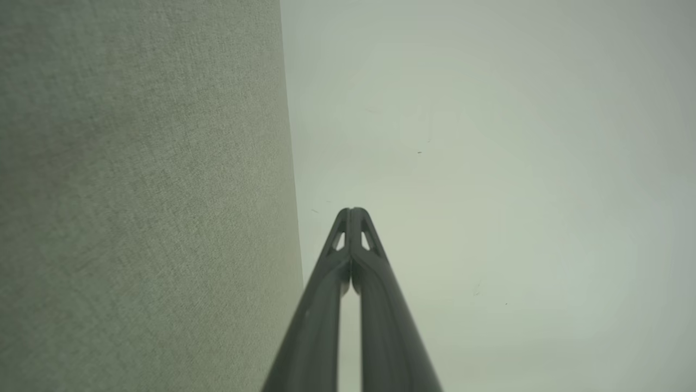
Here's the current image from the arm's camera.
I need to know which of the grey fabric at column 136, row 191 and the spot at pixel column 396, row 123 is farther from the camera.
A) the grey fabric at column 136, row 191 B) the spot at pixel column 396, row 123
B
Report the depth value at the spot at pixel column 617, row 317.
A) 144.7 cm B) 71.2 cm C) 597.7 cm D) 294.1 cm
B
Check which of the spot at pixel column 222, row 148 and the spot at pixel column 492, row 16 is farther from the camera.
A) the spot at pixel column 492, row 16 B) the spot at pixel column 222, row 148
A
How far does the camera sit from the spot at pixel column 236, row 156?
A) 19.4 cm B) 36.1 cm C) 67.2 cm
A
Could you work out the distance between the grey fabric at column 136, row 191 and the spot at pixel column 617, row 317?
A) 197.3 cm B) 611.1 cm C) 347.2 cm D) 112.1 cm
D
